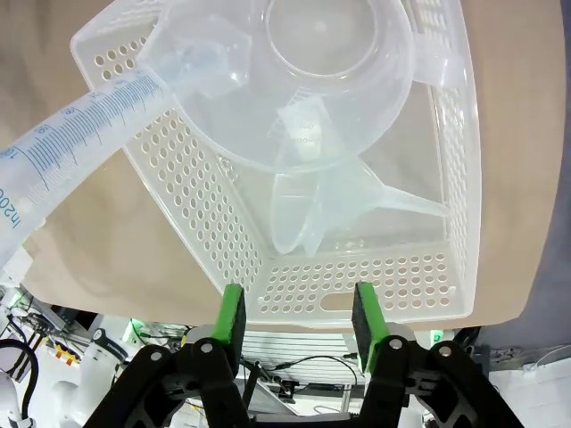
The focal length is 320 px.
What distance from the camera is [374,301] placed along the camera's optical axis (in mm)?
131

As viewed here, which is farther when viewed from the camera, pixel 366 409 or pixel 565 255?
pixel 565 255

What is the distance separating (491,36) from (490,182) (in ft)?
0.39

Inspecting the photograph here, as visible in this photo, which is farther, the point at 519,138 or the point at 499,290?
the point at 499,290

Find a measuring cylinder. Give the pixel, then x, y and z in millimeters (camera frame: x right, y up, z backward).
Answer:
[80,136], at (-78, 31, -102)

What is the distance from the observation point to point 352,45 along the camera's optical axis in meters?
0.20

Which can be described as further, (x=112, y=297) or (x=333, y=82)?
(x=112, y=297)

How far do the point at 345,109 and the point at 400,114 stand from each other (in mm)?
41

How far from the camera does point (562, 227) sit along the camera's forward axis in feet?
3.52

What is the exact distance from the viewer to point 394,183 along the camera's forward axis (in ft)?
0.84

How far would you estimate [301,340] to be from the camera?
2.422 ft

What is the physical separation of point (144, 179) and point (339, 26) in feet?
0.56

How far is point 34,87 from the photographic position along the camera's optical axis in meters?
0.27

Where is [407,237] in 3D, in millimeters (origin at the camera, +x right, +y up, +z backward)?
(113, -18, -288)

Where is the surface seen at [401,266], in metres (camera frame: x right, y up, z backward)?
(0.106, -0.044, -0.284)

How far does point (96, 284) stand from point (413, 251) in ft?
1.80

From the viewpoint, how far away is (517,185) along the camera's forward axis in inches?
8.82

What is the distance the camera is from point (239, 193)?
0.995ft
